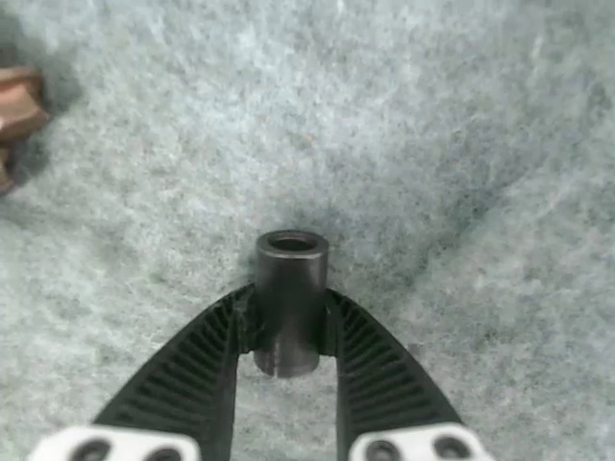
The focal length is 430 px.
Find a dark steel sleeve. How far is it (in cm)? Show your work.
Location: (291, 265)
Edge pixels: (289, 377), (292, 230)
Apparent span = √((292 - 289)² + (377 - 230)²) = 147 px
Physical span ≈ 3.7 cm
Distance from the camera = focal length · physical span / apparent span = 430 · 3.7 / 147 = 10.8 cm
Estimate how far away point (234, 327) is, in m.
0.104
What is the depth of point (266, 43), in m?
0.102
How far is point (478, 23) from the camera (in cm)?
10.1
